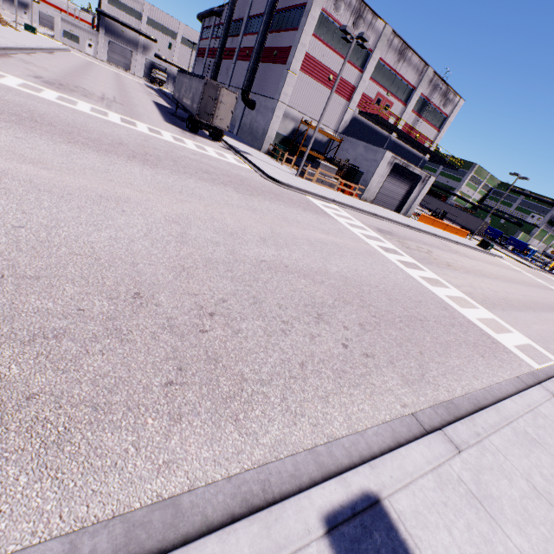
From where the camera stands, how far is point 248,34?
34062 mm

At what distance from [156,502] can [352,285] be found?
7.04 m

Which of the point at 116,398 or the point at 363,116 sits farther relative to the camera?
the point at 363,116

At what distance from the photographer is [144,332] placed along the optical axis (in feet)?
12.4

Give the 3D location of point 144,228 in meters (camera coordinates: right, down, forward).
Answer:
(-2.99, -1.10, 6.23)

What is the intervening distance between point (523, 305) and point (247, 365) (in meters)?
19.2

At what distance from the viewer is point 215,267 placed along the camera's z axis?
6012mm

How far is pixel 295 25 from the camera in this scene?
25.7 m

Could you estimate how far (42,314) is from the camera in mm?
3418

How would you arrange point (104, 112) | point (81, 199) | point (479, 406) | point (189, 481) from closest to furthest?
point (189, 481)
point (479, 406)
point (81, 199)
point (104, 112)

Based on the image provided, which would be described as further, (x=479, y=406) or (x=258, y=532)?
(x=479, y=406)

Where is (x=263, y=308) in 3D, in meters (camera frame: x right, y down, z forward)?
(-0.26, 0.62, 5.42)

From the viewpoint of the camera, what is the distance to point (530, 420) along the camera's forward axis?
5.32 m

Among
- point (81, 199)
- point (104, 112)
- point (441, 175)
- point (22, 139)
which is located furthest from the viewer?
point (441, 175)

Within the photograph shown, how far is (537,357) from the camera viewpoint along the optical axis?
31.1ft

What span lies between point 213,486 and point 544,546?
3854mm

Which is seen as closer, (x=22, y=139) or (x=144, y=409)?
(x=144, y=409)

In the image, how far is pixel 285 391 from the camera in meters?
3.90

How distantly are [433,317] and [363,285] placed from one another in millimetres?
2413

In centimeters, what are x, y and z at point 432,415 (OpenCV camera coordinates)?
(259, 230, 462)

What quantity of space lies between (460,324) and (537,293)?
20.8 metres

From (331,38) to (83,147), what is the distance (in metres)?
26.9

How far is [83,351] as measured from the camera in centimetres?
323
